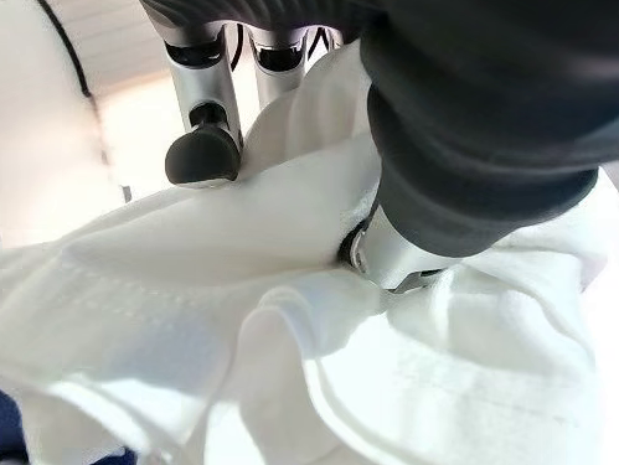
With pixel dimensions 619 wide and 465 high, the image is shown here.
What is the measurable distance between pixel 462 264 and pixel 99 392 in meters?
0.12

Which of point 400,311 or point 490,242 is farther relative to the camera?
point 400,311

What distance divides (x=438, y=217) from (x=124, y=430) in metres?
0.11

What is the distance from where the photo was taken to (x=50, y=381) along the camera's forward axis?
0.12m

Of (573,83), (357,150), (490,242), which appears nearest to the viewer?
(573,83)

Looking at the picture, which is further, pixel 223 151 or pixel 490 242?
pixel 223 151

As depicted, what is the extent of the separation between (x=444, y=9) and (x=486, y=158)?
0.02m

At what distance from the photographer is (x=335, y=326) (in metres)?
0.11

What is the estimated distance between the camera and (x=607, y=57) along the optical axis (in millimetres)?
35

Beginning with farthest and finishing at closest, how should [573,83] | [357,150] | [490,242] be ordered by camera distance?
[357,150] → [490,242] → [573,83]

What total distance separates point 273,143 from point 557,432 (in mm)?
110

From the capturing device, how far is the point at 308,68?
112 millimetres

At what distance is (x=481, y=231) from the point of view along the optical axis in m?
0.06

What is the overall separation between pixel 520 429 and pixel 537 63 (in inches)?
3.92

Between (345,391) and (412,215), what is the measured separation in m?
0.06

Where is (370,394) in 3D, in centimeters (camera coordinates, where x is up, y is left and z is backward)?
(-4.5, -1.7, -10.7)

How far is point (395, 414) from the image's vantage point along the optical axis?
0.11m

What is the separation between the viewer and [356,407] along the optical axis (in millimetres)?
105

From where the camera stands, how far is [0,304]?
4.75 inches

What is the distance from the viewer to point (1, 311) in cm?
12.8

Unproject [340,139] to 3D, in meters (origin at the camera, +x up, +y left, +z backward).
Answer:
(0.026, -0.009, -0.108)

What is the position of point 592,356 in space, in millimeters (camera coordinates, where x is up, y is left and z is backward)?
(-35, -79, -107)

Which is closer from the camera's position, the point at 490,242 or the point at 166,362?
the point at 490,242
